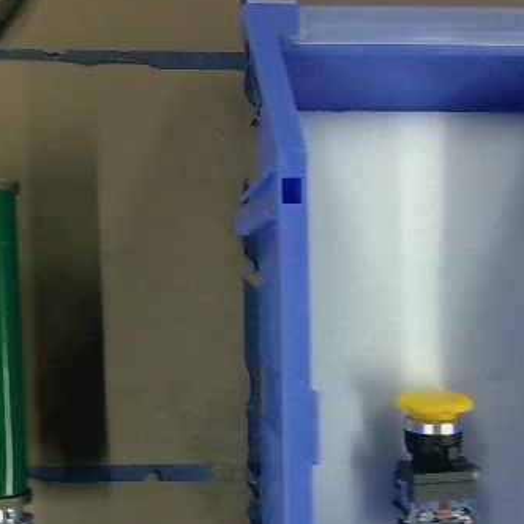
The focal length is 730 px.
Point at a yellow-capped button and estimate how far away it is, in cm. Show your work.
Location: (431, 406)
Edge pixels: (396, 406), (472, 406)
Apparent size = 472 − 396 = 76 px
True size ≈ 3.8 cm
Depth = focal length × true size ÷ apparent size = 730 × 3.8 ÷ 76 = 36.5 cm
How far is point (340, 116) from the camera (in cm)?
39.5
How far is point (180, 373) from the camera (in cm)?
42.5
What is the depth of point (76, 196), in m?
0.42
